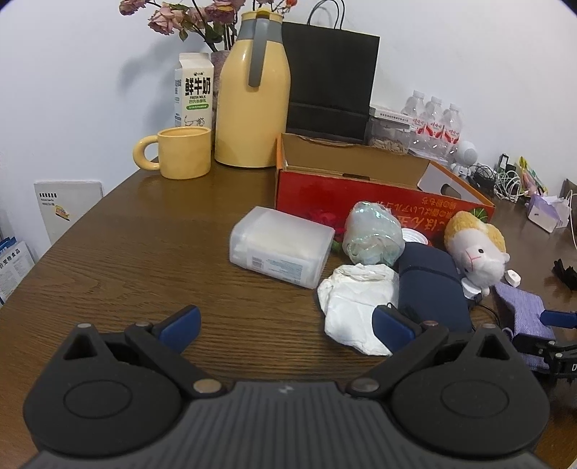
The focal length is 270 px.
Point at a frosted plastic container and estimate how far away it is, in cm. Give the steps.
Position in the image: (273, 243)
Endpoints: (232, 230), (326, 260)
Apparent span = √((326 − 232)² + (260 − 230)²) = 99 px
Physical span ≈ 8.5 cm
Depth = focal length × physical span / apparent span = 270 × 8.5 / 99 = 23.2 cm
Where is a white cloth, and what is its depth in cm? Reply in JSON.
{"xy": [349, 295], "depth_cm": 21.1}
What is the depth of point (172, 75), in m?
0.596
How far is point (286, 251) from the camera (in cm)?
22.3
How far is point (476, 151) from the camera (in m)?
0.632
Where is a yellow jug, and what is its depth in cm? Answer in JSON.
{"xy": [255, 75], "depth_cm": 37.9}
